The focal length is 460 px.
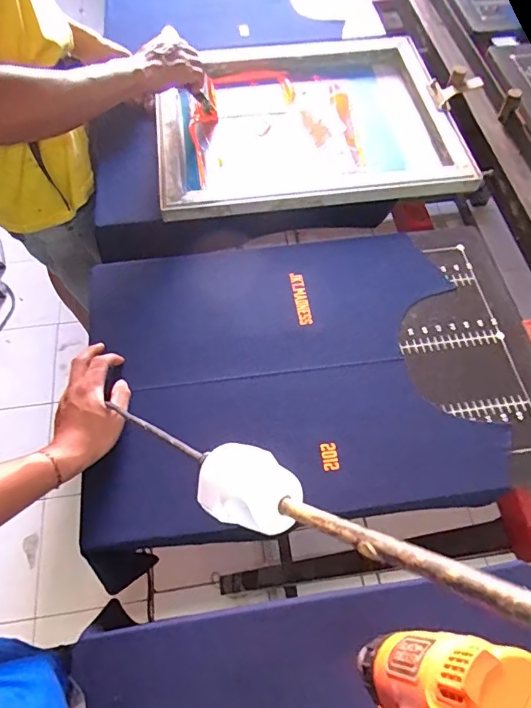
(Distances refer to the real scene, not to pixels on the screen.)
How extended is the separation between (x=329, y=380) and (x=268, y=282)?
0.179 metres

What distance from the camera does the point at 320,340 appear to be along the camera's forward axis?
24.91 inches

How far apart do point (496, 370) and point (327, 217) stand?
368mm

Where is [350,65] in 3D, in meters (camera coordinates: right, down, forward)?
(0.173, -0.591, 0.949)

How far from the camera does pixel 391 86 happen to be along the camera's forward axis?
0.907m

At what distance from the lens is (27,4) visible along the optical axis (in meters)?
0.633

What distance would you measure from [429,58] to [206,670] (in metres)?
1.078

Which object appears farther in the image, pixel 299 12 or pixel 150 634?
pixel 299 12

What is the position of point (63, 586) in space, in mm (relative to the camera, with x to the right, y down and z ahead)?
(-594, 682, 1363)

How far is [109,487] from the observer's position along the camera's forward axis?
1.727 feet

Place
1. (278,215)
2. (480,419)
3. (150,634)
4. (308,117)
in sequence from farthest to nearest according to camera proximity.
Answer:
(308,117) > (278,215) > (480,419) > (150,634)

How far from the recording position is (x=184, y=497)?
52.3 centimetres

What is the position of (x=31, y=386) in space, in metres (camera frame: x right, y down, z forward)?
(-0.889, 0.125, 1.757)

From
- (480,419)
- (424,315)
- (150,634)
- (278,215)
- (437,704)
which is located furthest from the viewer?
(278,215)

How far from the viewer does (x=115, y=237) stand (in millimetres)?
777

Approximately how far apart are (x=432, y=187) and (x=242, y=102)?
39.3 cm

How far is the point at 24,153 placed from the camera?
0.721 metres

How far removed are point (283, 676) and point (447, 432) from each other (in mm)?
327

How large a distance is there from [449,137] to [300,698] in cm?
85.1

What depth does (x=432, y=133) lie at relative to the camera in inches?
32.15

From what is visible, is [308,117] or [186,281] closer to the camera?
[186,281]

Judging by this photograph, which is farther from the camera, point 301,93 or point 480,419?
point 301,93

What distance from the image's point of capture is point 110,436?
1.801 feet
